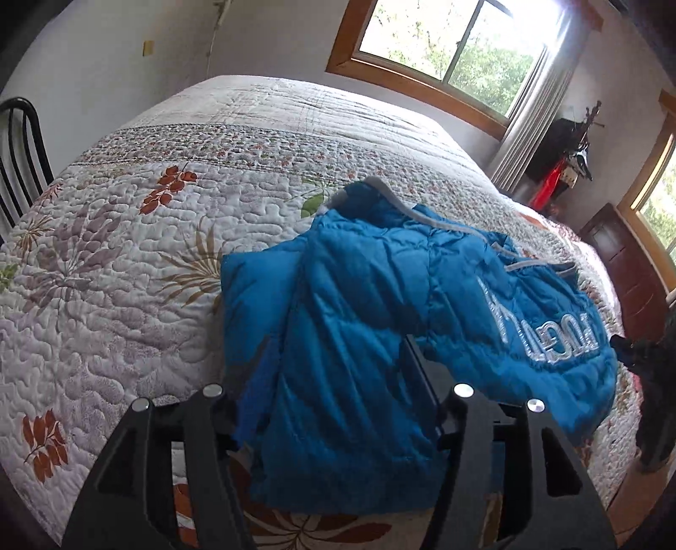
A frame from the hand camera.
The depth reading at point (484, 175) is 64 centimeters.
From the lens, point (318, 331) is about 12 centimeters away.
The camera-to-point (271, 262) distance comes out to 17 centimeters.
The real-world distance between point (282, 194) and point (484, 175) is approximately 64 centimeters.
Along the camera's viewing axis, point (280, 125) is 45 centimeters out.
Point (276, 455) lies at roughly 9 centimeters from the camera.
